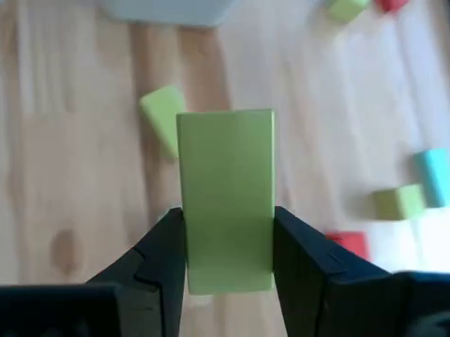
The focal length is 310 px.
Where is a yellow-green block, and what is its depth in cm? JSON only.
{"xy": [399, 201], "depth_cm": 28.4}
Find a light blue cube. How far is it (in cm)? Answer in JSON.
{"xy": [441, 186], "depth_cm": 32.4}
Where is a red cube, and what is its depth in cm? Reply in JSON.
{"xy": [352, 240], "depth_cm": 27.2}
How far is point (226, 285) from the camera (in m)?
0.098
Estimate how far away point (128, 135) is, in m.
0.259
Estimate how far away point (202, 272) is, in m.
0.097
